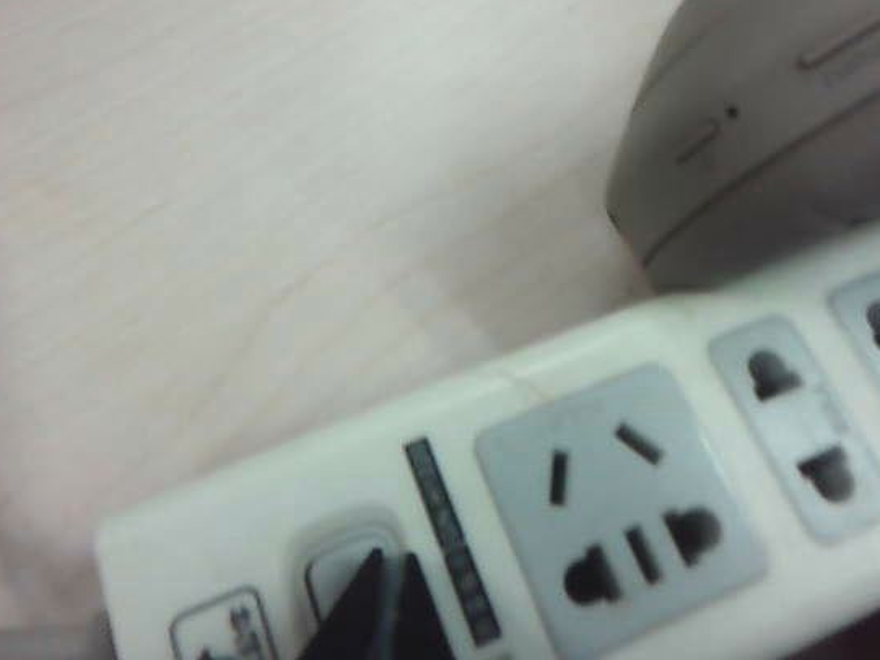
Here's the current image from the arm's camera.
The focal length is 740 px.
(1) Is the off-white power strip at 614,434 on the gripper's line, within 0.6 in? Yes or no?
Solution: No.
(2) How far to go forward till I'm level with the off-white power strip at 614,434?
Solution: 0.021 m.
